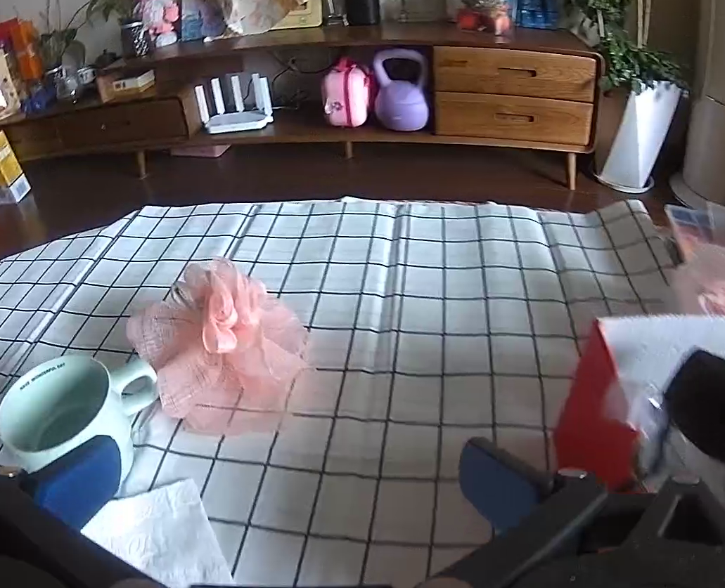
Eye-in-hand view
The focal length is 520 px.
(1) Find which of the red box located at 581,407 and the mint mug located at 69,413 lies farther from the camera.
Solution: the mint mug
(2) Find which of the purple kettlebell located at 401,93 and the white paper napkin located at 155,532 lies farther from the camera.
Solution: the purple kettlebell
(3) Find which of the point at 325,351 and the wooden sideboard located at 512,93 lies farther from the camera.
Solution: the wooden sideboard located at 512,93
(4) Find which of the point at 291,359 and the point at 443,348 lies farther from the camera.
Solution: the point at 443,348
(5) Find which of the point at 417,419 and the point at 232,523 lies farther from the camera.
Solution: the point at 417,419
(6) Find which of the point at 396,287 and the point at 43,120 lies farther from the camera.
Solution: the point at 43,120
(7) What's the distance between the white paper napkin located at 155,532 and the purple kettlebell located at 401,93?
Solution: ~151.7 centimetres
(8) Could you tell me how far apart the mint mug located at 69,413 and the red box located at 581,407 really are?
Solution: ~35.8 centimetres
